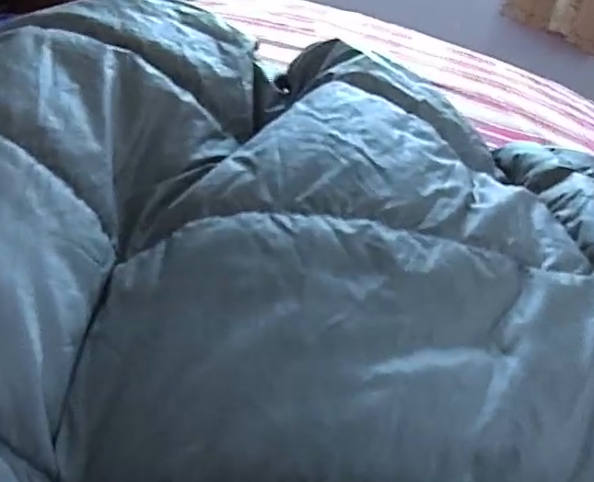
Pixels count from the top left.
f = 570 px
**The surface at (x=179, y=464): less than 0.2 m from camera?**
Yes

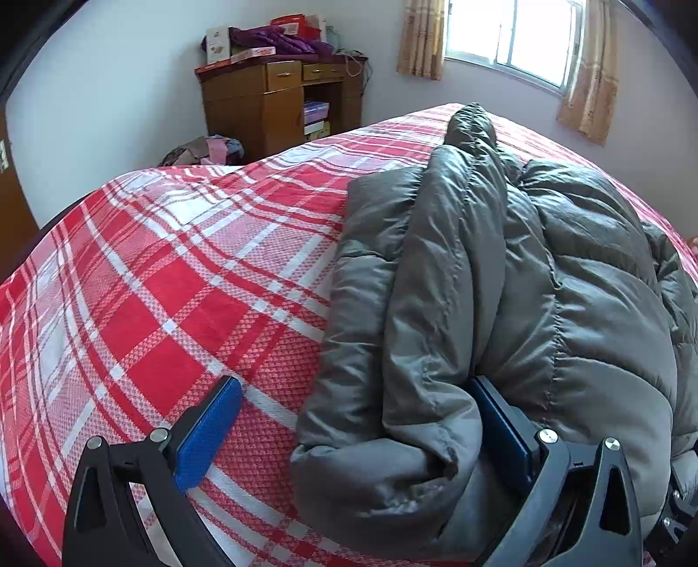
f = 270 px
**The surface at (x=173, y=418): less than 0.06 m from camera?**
No

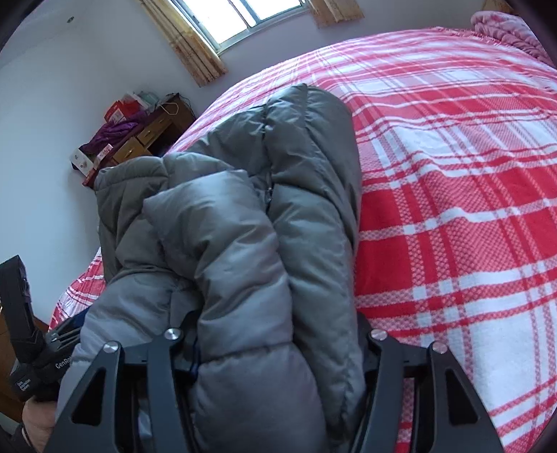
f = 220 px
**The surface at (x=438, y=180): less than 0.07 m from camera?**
No

